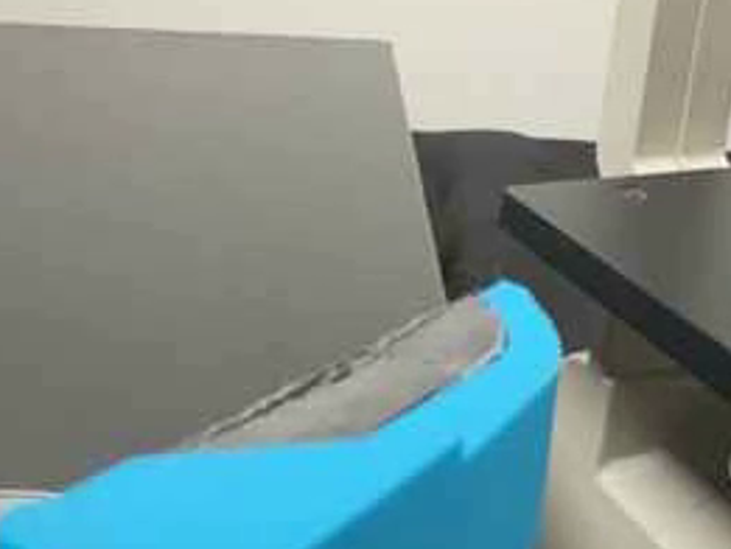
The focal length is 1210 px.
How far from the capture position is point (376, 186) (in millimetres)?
427

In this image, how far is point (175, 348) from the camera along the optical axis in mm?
309

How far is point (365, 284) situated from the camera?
0.350m

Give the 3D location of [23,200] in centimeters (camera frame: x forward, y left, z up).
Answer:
(39.6, 11.1, 2.4)

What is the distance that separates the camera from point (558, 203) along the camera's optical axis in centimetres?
34.8

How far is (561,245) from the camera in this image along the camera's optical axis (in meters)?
0.329

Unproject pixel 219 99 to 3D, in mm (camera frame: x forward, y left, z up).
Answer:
(518, 63, 75)

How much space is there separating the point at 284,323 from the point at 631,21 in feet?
0.544

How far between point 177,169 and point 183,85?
11.4cm

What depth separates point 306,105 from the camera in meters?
0.517

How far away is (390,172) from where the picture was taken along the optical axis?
0.444 meters

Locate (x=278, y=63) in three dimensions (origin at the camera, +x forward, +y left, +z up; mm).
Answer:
(579, 42, 102)

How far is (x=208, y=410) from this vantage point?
0.282 meters

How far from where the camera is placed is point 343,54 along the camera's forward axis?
0.605 metres

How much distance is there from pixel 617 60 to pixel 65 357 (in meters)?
0.213

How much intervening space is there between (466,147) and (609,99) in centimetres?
64.4

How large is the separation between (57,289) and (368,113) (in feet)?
0.678

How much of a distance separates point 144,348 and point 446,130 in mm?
814
